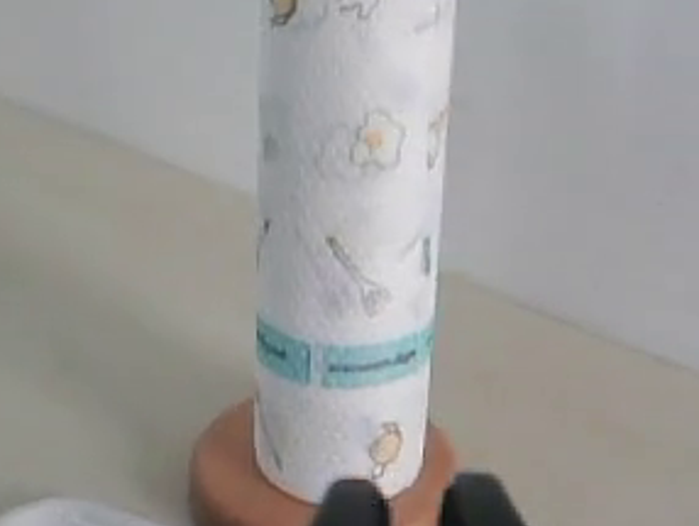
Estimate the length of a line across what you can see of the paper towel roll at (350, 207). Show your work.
Physical span ≈ 7.6 cm
Edges: (259, 205), (440, 209)
Span in pixels = sqrt((440 - 259)^2 + (209 - 205)^2) = 181 px
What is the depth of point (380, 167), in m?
0.48
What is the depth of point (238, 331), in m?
0.72
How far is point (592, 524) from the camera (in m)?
0.58
